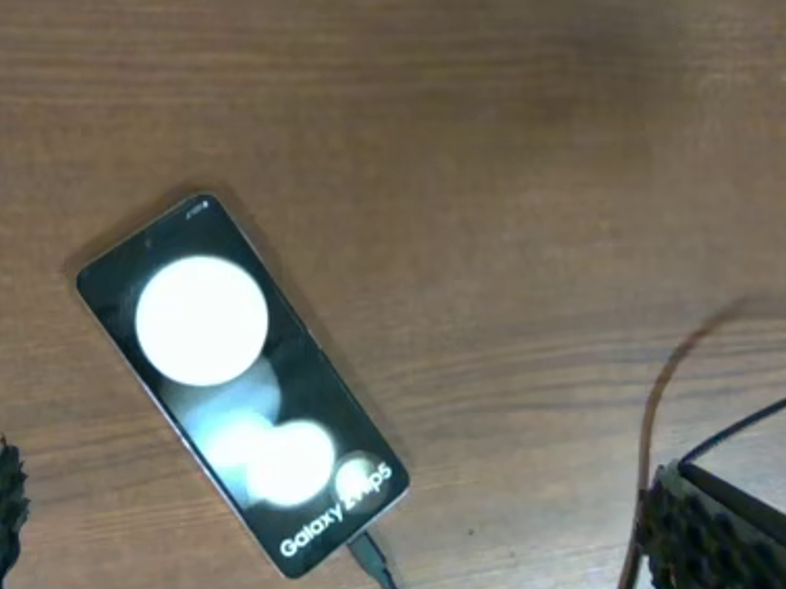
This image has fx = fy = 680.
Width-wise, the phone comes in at 7.0 centimetres.
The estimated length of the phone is 16.3 centimetres.
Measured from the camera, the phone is 29.3 centimetres away.
